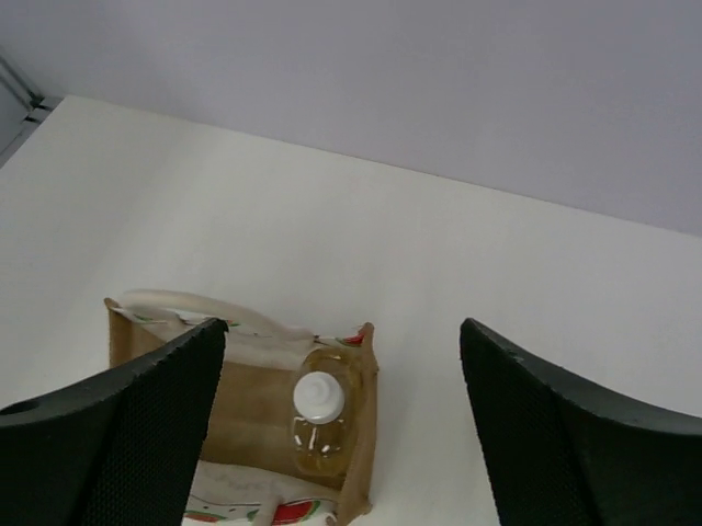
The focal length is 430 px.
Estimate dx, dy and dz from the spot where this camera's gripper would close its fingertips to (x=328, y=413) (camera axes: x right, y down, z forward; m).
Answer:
(-0.010, 0.073, 0.122)

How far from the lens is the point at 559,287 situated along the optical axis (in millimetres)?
491

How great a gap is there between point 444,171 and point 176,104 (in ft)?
1.337

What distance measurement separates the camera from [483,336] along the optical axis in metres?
0.126

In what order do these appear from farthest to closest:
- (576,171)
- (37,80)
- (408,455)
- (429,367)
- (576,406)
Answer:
1. (37,80)
2. (576,171)
3. (429,367)
4. (408,455)
5. (576,406)

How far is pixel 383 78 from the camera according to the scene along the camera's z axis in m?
0.468

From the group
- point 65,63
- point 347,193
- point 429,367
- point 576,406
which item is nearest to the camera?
point 576,406

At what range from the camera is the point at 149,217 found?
57.1cm

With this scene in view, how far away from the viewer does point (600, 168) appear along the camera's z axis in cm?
47.4

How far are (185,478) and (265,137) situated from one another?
57.5 cm

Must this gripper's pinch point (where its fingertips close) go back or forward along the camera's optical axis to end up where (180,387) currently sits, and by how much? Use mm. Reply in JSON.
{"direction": "back", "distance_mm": 40}

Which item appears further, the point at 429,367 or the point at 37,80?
the point at 37,80

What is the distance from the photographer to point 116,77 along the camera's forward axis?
0.624 m

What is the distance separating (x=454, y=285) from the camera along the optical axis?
49.9 cm

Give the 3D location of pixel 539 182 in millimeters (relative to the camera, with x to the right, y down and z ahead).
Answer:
(231, -103, 524)

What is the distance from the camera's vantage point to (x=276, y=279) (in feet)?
1.690

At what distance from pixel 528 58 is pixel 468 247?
0.213 meters

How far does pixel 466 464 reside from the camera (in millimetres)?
411

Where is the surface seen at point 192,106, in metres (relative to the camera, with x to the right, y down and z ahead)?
(-0.231, -0.234, 0.624)

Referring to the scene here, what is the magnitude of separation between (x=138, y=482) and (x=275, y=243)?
460 millimetres

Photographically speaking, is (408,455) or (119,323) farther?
(408,455)

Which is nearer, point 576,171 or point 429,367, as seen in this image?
point 429,367

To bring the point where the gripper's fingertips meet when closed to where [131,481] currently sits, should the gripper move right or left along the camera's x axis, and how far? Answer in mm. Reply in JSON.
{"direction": "left", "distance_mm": 40}

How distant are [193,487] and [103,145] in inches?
21.21

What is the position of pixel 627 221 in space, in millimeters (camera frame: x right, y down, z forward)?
(343, -56, 527)

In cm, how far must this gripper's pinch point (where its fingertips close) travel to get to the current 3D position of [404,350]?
33.1

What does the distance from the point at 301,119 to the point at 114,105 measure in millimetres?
337
